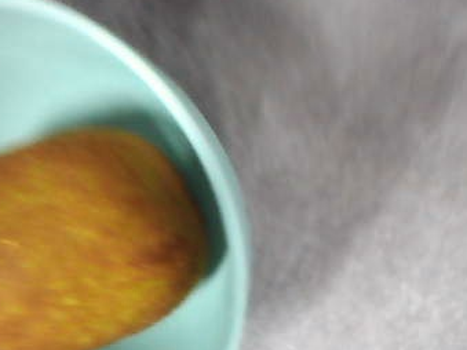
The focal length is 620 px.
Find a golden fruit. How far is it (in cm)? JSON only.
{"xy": [59, 243], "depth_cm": 14.5}
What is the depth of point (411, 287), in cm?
17.5
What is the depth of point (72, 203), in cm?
14.5
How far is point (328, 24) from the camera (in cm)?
16.4
